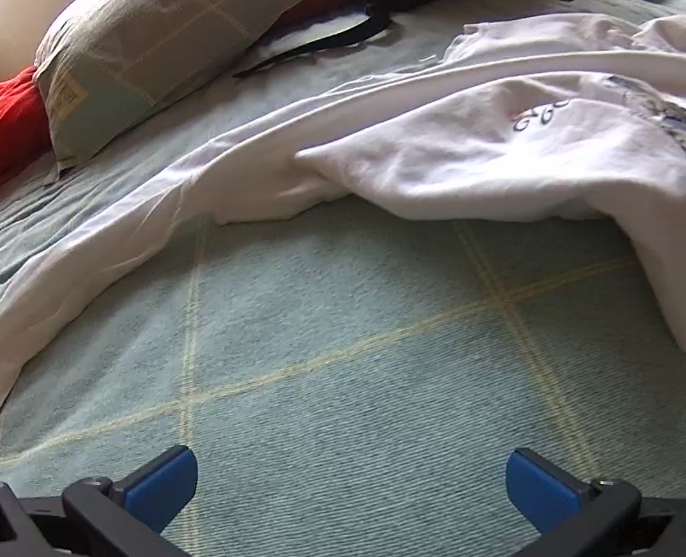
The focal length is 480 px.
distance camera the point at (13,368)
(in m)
roughly 0.274 m
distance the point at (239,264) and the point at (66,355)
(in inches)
roughly 5.3 in
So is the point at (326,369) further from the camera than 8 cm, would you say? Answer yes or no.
yes
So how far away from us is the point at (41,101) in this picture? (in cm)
roughly 64.6 cm
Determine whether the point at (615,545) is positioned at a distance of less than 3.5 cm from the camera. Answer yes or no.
no
